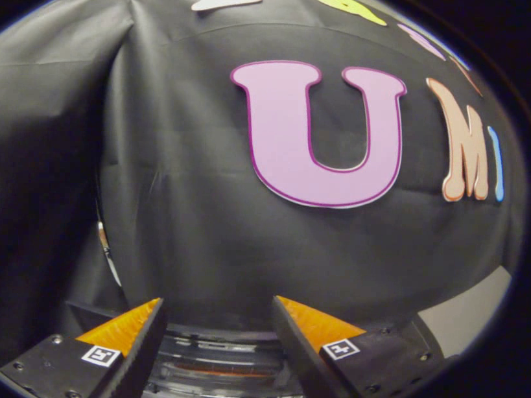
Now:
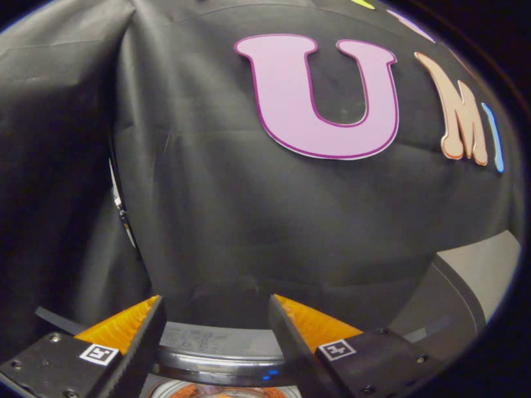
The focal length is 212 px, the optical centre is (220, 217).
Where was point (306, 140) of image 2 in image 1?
[299, 186]
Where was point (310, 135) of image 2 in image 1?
[303, 181]
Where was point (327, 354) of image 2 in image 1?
on the gripper
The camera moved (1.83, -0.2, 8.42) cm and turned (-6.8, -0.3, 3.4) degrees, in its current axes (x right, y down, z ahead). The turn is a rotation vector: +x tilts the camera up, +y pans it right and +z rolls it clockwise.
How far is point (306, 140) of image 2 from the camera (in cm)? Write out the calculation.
In image 1: (299, 186)
Lens distortion: too large to triangulate
Depth by eye ≈ 23.5 cm
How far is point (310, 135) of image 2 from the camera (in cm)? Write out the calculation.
In image 1: (303, 181)
Lens distortion: too large to triangulate
Depth by eye ≈ 23.0 cm
